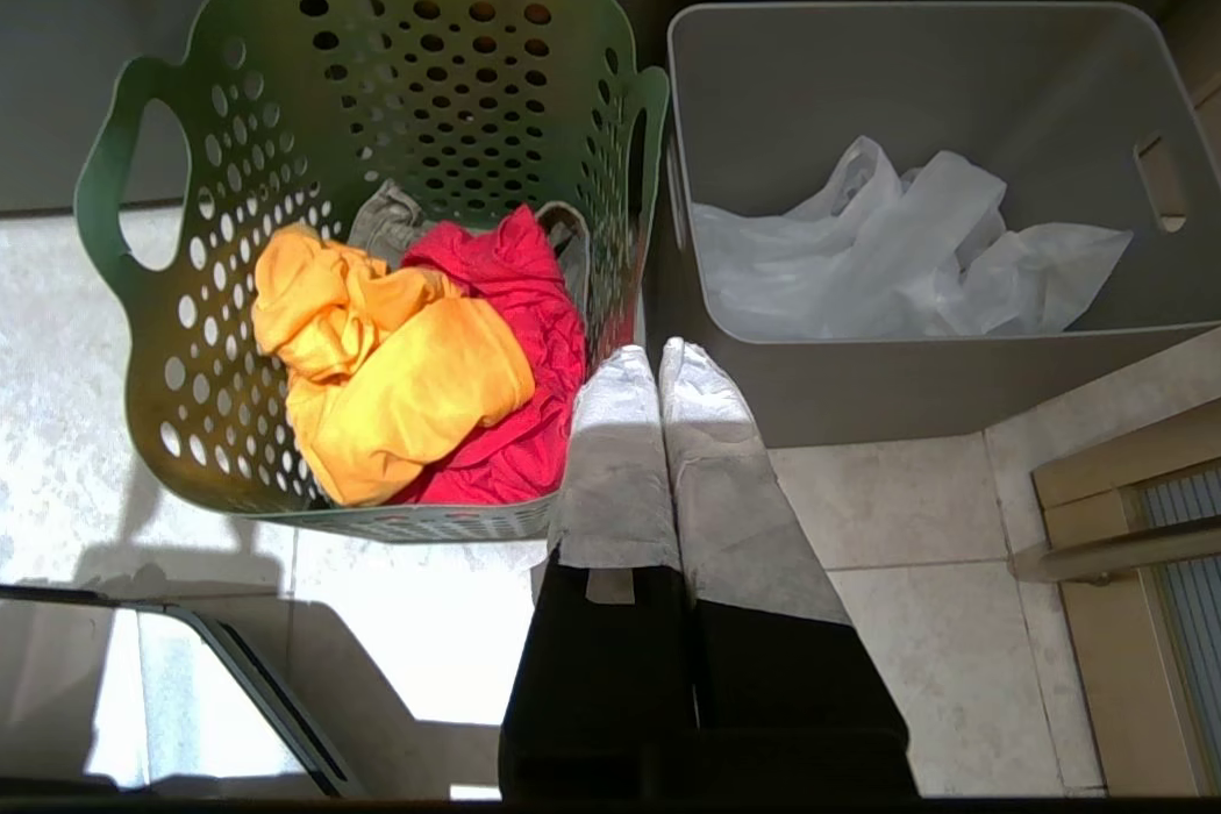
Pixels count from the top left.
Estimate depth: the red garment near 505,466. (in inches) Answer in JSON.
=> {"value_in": 22.4}
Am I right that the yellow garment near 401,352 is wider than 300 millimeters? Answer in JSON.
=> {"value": false}
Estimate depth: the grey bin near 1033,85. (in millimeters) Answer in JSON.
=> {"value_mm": 604}
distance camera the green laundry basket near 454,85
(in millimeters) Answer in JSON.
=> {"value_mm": 592}
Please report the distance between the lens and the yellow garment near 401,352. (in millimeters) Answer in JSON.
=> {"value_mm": 549}
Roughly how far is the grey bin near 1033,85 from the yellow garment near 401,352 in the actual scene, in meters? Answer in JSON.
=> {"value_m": 0.542}
